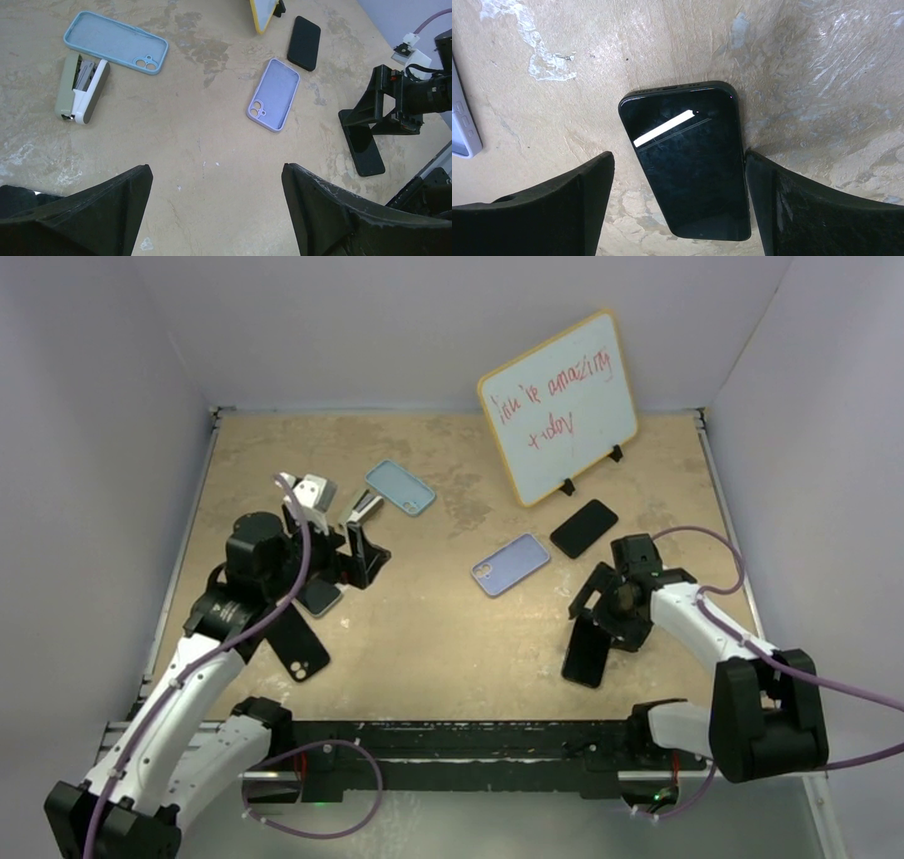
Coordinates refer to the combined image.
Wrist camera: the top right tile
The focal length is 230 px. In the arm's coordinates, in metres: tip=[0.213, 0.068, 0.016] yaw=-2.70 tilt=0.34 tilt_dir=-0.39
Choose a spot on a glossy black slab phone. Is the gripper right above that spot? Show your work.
Glossy black slab phone: pixel (686, 170)
Where the gripper would land: (679, 155)
Offset right in the image ~ 0.005 m
Offset up in the image ~ -0.013 m
Image right, in the arm's axes = (cos(yaw), sin(yaw)) = (cos(-2.70), sin(-2.70)) = (-0.904, -0.427)
Image up, in the arm's axes = (-sin(yaw), cos(yaw)) = (0.427, -0.904)
Move = offset right * image right + offset up * image up = 0.005 * (-0.904, -0.427) + (-0.013) * (0.427, -0.904) = (-0.010, 0.010) m
New position = tip + move = (0.213, 0.068) + (-0.010, 0.010) = (0.203, 0.078) m
Distance to move = sqrt((-0.010)**2 + 0.010**2) = 0.014 m
Lined up (within 0.02 m)? 0.014 < 0.02, so yes
